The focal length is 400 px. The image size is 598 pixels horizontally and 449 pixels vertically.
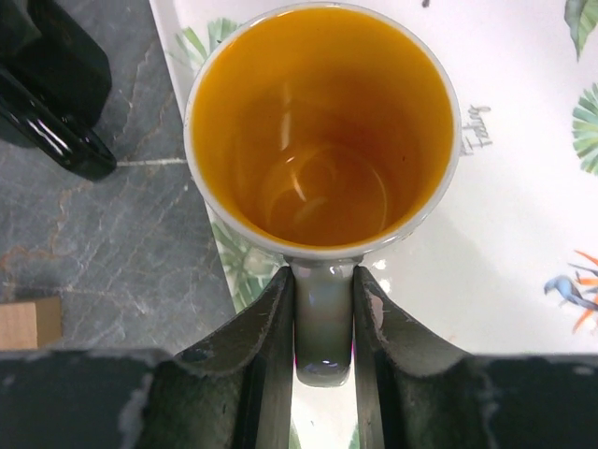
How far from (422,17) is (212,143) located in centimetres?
19.7

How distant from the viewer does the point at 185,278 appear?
0.826ft

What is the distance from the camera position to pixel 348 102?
16.2cm

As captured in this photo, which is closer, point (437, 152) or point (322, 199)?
point (437, 152)

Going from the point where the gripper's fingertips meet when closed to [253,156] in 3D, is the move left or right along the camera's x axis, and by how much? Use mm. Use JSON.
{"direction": "left", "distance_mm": 28}

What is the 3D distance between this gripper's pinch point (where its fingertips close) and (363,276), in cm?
2.1

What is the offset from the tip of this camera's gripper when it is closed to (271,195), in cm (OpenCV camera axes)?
(-2.2, -3.3, 3.8)

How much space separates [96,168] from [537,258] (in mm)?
272

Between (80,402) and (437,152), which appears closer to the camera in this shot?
(80,402)

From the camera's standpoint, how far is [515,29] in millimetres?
262

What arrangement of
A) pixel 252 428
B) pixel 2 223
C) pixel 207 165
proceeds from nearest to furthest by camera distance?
pixel 252 428
pixel 207 165
pixel 2 223

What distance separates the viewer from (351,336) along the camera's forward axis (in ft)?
0.448

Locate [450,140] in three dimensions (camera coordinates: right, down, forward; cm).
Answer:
(4.8, -2.6, 12.4)

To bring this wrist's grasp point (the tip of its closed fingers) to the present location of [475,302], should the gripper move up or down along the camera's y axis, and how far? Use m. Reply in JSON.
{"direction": "down", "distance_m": 0.032}

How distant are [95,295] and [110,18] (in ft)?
0.551

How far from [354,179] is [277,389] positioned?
11.3 centimetres

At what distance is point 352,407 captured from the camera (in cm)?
24.9

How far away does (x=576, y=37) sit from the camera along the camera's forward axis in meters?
0.266

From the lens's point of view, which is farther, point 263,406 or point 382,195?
point 382,195

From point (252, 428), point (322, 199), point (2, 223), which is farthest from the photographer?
point (2, 223)

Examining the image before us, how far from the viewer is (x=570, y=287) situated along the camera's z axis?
0.259 metres

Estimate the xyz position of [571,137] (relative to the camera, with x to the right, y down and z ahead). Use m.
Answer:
(0.187, -0.060, 0.262)

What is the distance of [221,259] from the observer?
233 mm

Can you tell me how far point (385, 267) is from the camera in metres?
0.251

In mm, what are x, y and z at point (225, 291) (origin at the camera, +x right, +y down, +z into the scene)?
(-45, 41, 253)

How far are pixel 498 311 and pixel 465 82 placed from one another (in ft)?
0.498

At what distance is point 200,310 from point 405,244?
0.437ft
